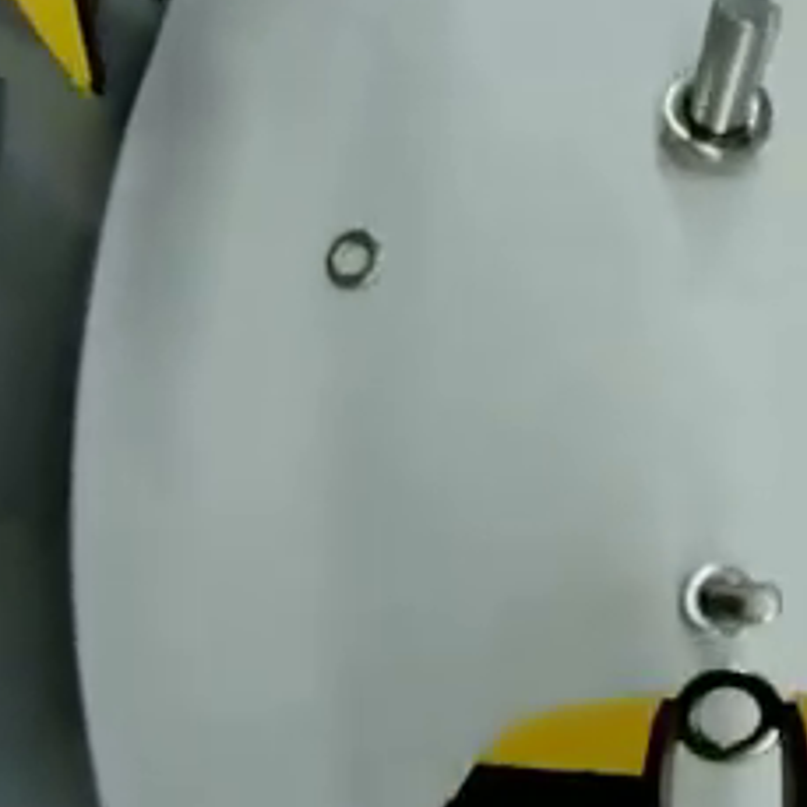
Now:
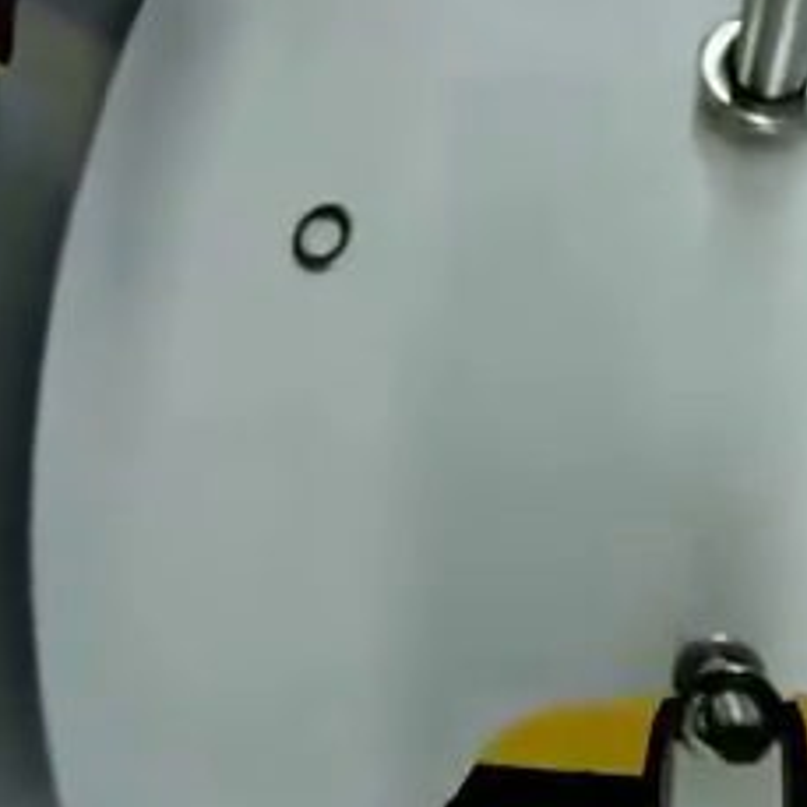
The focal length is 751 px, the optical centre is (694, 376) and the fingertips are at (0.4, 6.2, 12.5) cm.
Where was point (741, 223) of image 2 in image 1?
[703, 247]
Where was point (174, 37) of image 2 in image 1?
[190, 76]
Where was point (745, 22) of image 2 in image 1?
[700, 73]
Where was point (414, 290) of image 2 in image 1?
[429, 310]
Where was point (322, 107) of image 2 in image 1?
[341, 146]
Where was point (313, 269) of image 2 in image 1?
[343, 287]
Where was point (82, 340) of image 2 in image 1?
[119, 360]
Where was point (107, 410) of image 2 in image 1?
[149, 418]
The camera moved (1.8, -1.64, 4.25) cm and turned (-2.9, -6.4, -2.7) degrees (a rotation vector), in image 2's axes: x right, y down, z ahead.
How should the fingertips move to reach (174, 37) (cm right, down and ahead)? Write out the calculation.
Same point in image 1: (190, 76)
Lens distortion: too large to triangulate
Estimated depth ≈ 19.2 cm
Right of the camera ≈ -17.9 cm
Down from the camera ≈ -11.7 cm
Offset = (right, down, depth) - fingertips = (-17.9, -11.7, 19.2) - (0.4, 6.2, 12.5) = (-18.3, -17.9, 6.7) cm
Between the fingers? no
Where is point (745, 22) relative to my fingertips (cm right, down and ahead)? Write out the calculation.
Same point in image 1: (700, 73)
Lens distortion: significant, but it mostly cancels in the depth
Corrected for the turn = (700, 73) rotated by (2.9, 6.4, 2.7) degrees = (801, 28)
Disparity in x = 801 - 745 = 56 px
Pixels from centre = 801 - 694 = 107 px
Depth = (focal length × move right - pixels from centre × move ahead) / disparity = (751 × 1.8 - 107 × 4.25) / 56 = (1351.8 - 454.75) / 56 = 897.05 / 56 = 16.0 cm
Right of the camera ≈ 1.2 cm
Down from the camera ≈ -8.2 cm
Offset = (right, down, depth) - fingertips = (1.2, -8.2, 16.0) - (0.4, 6.2, 12.5) = (0.8, -14.4, 3.5) cm
Between the fingers? no
